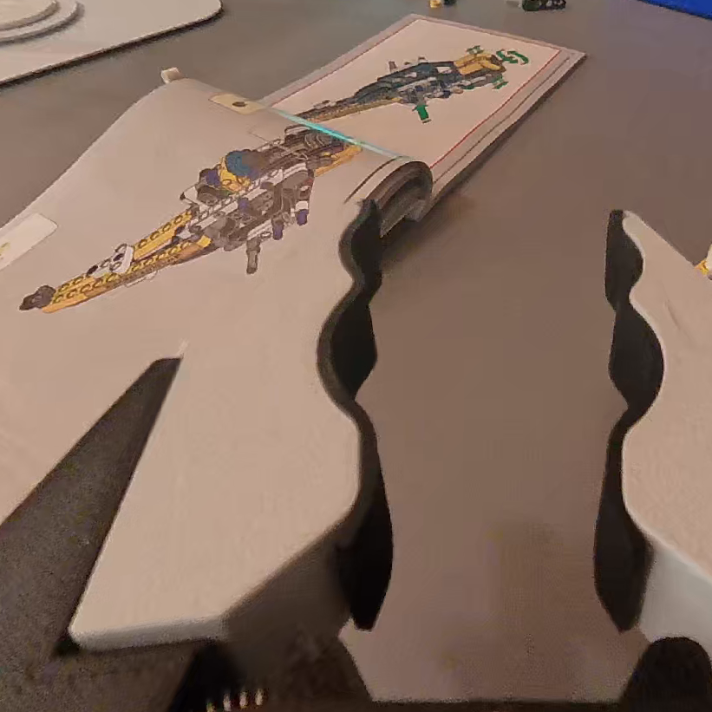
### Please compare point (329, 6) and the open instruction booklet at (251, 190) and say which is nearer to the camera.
open instruction booklet at (251, 190)

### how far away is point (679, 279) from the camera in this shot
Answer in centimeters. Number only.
10.1

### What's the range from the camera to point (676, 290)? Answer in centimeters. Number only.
9.9

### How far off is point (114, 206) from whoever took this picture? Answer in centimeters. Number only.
30.1

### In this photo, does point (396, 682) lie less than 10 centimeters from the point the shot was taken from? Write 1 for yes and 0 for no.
0

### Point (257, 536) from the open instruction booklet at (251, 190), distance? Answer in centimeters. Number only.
22.7

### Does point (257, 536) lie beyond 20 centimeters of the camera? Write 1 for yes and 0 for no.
0

